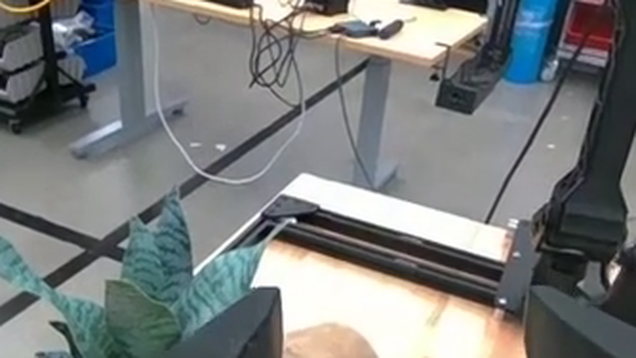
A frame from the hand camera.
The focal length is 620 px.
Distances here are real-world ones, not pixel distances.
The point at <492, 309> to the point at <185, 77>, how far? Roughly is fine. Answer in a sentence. The vector from the point at <492, 309> to the point at <185, 77> has a length of 3.3m.
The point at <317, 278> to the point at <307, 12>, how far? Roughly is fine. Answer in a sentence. From the point at <317, 278> to the point at <307, 12> it is 1.6m.
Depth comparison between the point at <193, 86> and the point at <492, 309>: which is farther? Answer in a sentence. As for the point at <193, 86> and the point at <492, 309>, the farther away is the point at <193, 86>.
